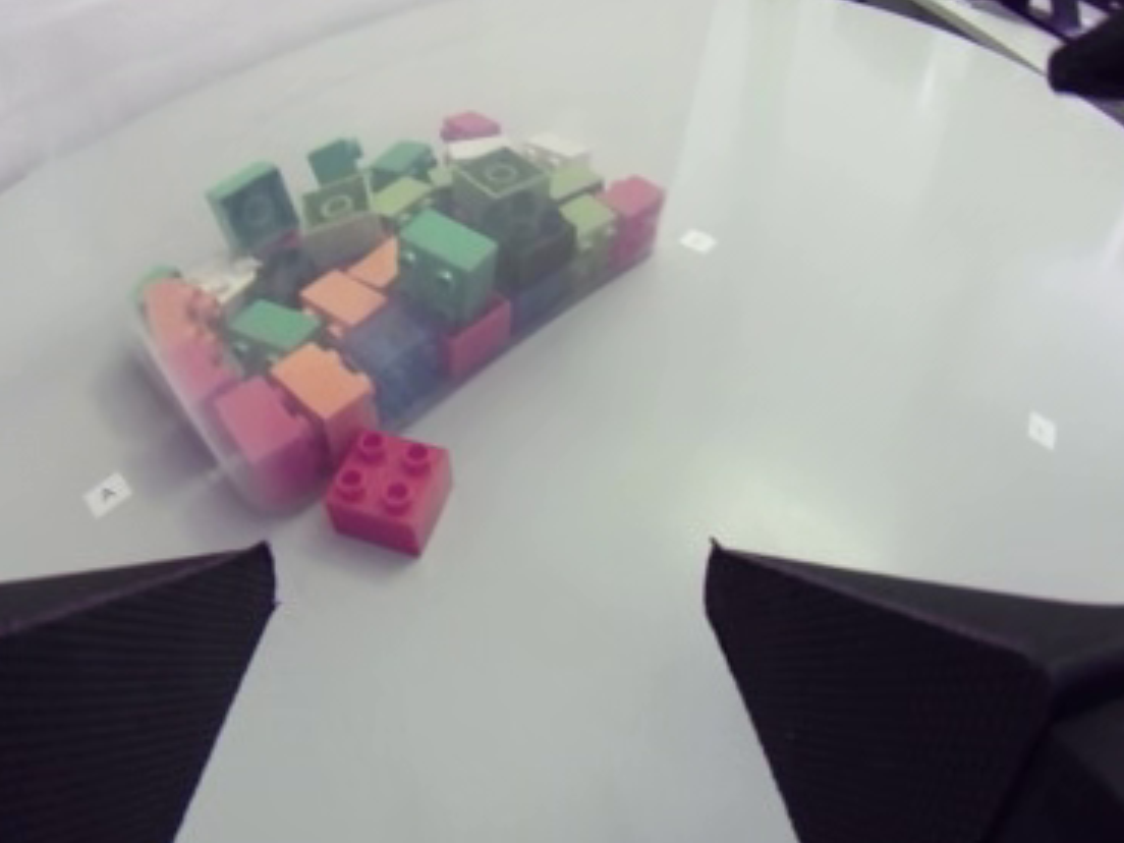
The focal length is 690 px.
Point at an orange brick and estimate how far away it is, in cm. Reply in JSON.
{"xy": [328, 389], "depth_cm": 21.1}
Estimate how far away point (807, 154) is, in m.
0.405
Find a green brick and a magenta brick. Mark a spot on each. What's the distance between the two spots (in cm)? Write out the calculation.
Green brick: at (444, 279), depth ≈ 22.2 cm
Magenta brick: at (389, 484), depth ≈ 21.2 cm
Gap in the image plane ≈ 6.7 cm
Depth gap = 22.2 − 21.2 = 1.0 cm
Total distance = √(gap in the image plane² + depth gap²) = √(6.7² + 1.0²) = 6.8 cm
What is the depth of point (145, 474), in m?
0.246
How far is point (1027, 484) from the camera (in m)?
0.219
